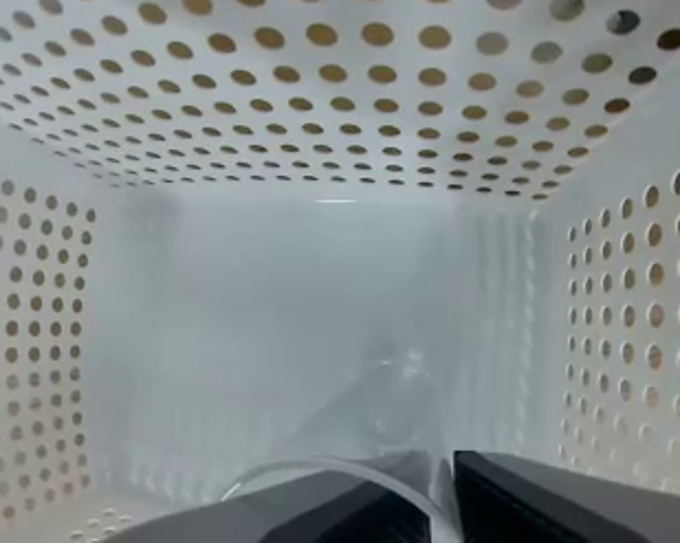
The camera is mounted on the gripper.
Camera distance of the cup at (368, 438)?
19.0 cm.
In this photo, does the surface at (551, 86) lie less than 4.2 cm from the point the shot was taken from?
No.
Need depth of the surface at (216, 161) from the camera.
18.5 cm.
